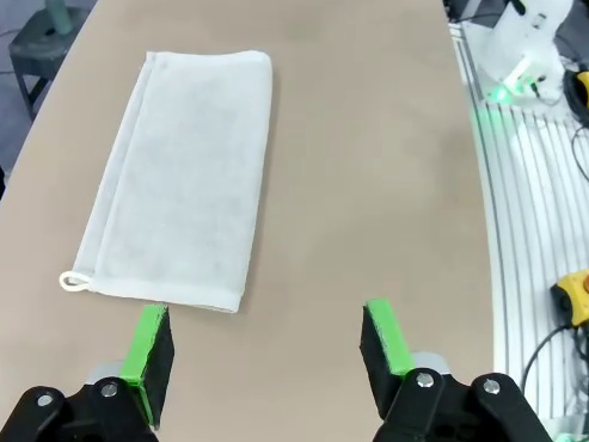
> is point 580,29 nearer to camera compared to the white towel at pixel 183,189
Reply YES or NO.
NO.
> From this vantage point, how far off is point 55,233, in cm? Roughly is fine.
44 cm.
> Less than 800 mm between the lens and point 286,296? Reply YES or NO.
YES.
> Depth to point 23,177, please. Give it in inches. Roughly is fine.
18 in.
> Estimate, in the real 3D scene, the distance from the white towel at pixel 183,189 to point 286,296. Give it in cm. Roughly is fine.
17 cm.
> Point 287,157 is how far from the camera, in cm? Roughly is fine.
52 cm.
